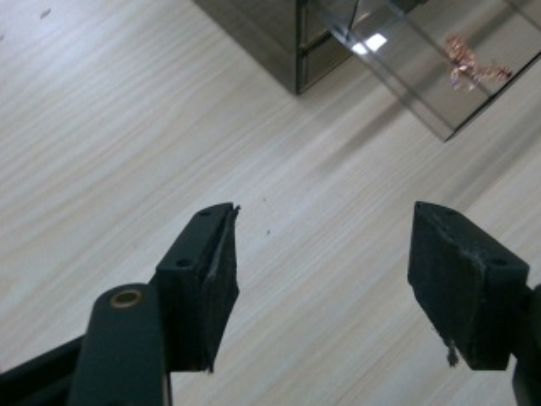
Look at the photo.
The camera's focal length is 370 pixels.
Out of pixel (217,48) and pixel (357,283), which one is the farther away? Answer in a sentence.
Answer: Pixel (217,48) is the farther one.
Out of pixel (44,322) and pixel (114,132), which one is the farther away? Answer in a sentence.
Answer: Pixel (114,132) is the farther one.
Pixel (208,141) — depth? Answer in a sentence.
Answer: The depth is 225 millimetres.
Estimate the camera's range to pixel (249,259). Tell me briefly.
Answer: Estimated at 201 millimetres.
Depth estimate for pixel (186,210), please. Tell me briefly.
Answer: Looks like 212 millimetres.
